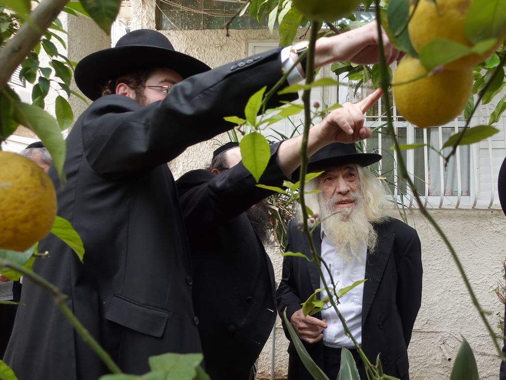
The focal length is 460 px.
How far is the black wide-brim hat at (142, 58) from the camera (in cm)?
124.1
